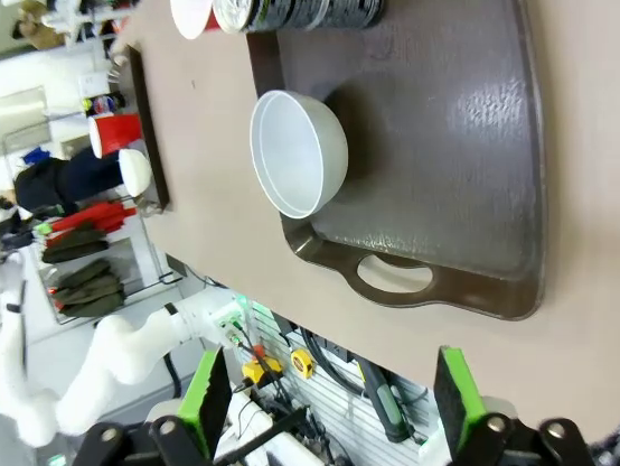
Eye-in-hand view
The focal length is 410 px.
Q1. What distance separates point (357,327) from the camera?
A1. approximately 17.4 in

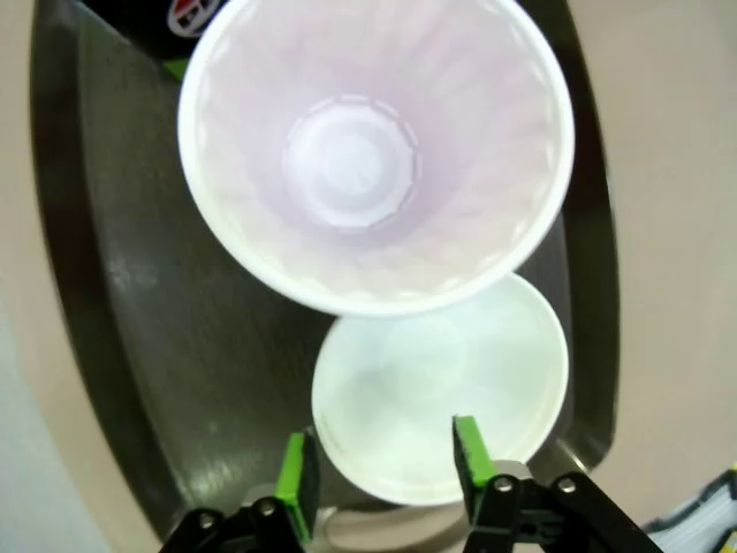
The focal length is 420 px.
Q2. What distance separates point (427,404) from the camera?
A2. approximately 8.0 in

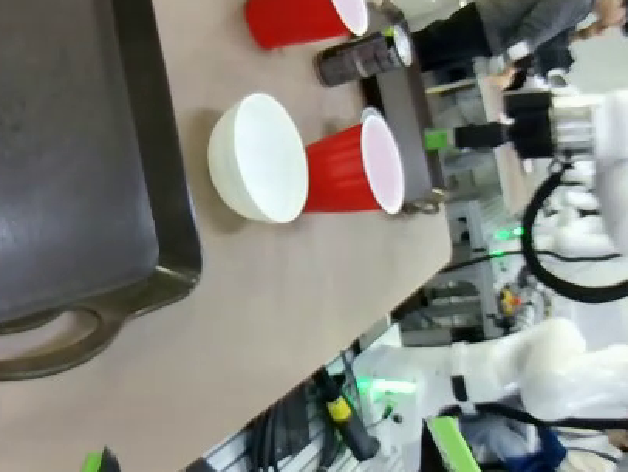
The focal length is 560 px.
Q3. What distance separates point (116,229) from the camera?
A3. approximately 15.0 in

